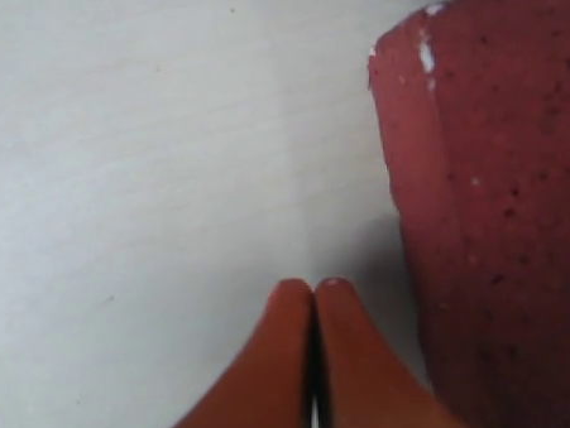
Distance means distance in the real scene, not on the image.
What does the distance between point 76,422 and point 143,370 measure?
0.73 inches

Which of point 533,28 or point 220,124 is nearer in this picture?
point 533,28

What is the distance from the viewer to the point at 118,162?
5.63 inches

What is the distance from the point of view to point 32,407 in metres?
0.15

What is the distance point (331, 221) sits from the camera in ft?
0.48

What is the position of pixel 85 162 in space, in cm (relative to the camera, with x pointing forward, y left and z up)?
(14.3, 4.5, 1.2)

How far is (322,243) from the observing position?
0.486 ft

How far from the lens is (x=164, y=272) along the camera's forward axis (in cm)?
14.6

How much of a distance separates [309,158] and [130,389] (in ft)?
0.22

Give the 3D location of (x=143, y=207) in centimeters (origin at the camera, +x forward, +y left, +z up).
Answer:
(14.5, 3.2, 0.2)

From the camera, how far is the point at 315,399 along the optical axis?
108 millimetres

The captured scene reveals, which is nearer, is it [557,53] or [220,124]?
[557,53]

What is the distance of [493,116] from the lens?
99 mm

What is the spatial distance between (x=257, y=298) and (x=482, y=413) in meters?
0.06

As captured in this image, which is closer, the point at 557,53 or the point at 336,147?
the point at 557,53

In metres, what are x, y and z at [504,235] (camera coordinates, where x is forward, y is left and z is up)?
(0.101, -0.036, -0.003)

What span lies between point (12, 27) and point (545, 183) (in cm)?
11.6

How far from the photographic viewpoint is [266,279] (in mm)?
148

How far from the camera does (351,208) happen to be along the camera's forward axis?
0.15 m

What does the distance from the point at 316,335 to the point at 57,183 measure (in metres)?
0.07

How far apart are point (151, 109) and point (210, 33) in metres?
0.02
